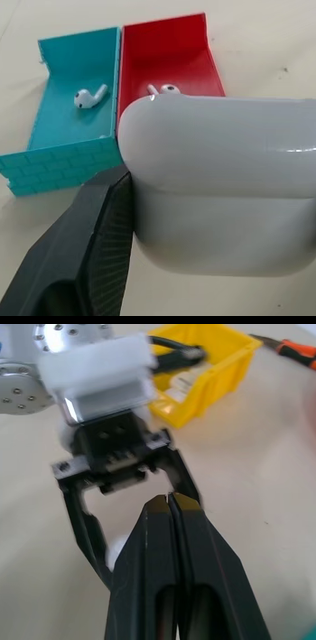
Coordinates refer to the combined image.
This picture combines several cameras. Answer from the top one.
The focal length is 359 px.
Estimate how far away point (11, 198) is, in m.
0.268
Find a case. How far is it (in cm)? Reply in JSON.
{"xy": [240, 143], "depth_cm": 7.6}
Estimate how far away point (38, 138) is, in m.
0.305
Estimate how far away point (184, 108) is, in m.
0.079
